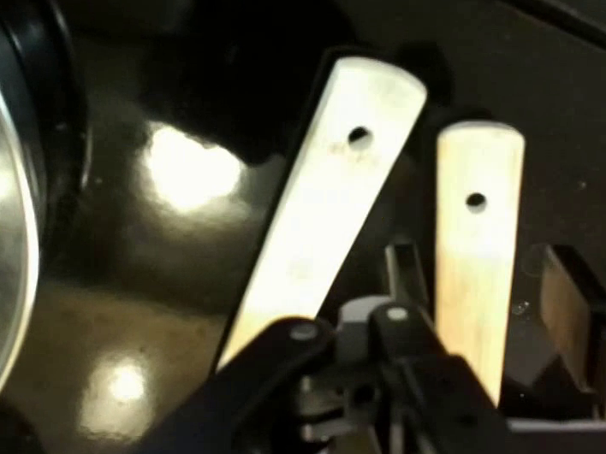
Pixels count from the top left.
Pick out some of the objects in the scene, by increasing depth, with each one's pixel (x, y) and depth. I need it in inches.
- wooden utensil handle: [368, 109], 6.7 in
- wooden utensil handle: [480, 163], 7.3 in

